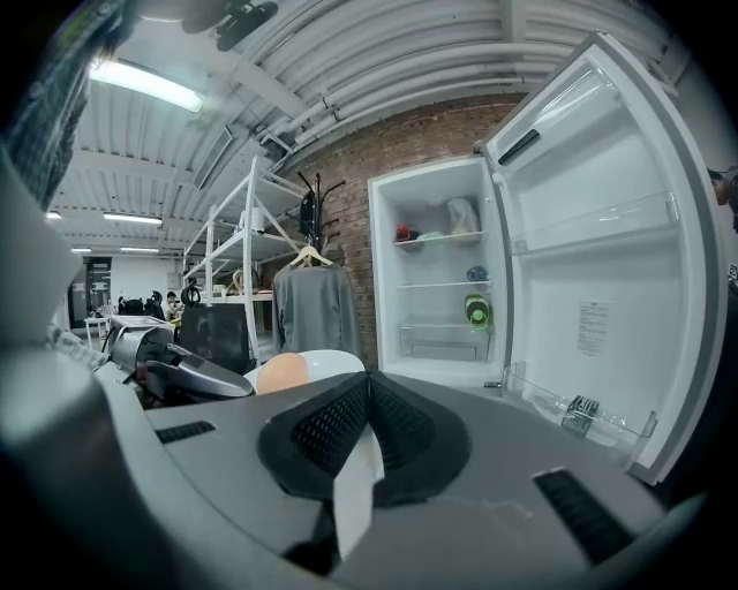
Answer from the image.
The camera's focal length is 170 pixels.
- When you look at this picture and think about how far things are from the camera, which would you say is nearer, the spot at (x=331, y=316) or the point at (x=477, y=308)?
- the point at (x=477, y=308)
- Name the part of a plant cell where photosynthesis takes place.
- Photosynthesis takes place in the chloroplasts.
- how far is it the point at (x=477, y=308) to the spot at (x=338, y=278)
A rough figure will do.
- 65 cm
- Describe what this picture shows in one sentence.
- A fisheye view over a dark gripper shows an open, mostly empty fridge against a brick wall, with a grey garment on a hanger, white shelving and a white dish holding an egg-like object nearby.
